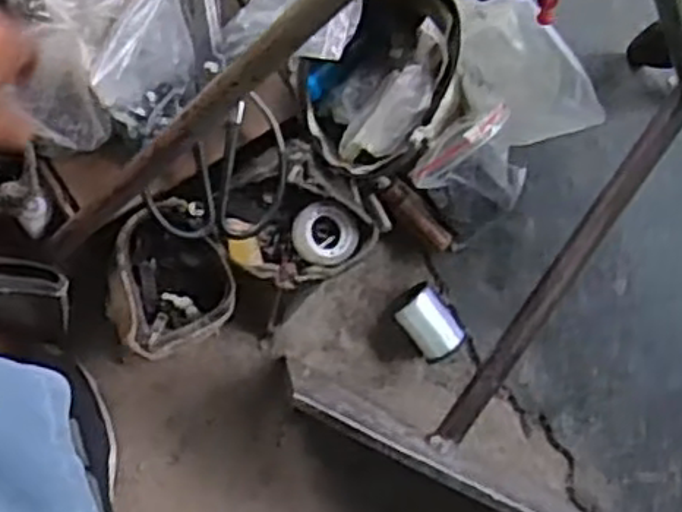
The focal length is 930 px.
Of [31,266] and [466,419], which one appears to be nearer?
[31,266]

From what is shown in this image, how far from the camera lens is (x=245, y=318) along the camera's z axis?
68.7 centimetres

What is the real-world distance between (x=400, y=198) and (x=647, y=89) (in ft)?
0.694

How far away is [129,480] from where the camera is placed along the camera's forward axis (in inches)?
26.46

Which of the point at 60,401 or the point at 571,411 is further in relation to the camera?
the point at 571,411

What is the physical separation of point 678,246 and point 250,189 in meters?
0.344

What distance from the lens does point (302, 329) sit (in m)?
0.694

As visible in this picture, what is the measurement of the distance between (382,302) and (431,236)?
0.207 ft

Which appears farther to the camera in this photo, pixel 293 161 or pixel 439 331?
pixel 439 331

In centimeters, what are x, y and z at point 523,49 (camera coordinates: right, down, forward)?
(13.4, -15.2, 68.0)

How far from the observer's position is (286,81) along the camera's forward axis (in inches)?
24.02

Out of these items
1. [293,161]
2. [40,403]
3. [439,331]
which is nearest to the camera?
[40,403]

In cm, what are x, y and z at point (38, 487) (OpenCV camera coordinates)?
(-16.8, 12.9, 51.5)

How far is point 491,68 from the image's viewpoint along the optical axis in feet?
2.237

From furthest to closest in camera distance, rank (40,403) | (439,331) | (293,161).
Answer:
1. (439,331)
2. (293,161)
3. (40,403)

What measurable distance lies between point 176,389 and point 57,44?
0.863 ft

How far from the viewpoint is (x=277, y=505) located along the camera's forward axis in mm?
696

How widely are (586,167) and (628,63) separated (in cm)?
8.6

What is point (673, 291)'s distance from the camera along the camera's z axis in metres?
0.733

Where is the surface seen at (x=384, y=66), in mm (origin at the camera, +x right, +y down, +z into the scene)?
(30, -132, 644)

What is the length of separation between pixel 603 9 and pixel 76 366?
18.27 inches

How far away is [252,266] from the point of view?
1.992ft

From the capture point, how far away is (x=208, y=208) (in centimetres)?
59.5
